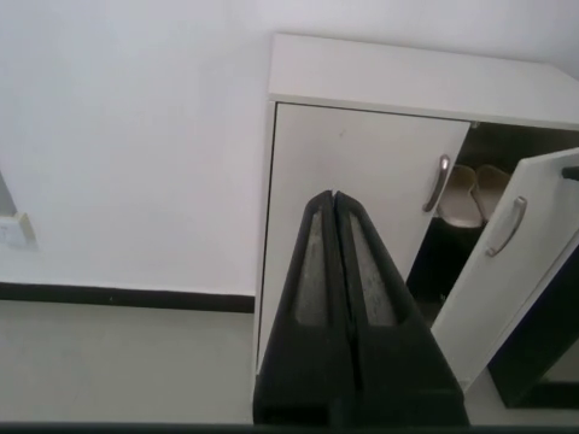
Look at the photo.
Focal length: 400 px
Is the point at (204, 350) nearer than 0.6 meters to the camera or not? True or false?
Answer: false
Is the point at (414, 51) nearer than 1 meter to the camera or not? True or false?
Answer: true
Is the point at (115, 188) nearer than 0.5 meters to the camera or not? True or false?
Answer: false
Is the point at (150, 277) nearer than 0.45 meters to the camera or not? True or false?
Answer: false
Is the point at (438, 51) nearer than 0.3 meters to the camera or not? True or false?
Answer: false
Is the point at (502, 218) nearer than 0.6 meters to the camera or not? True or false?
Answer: true
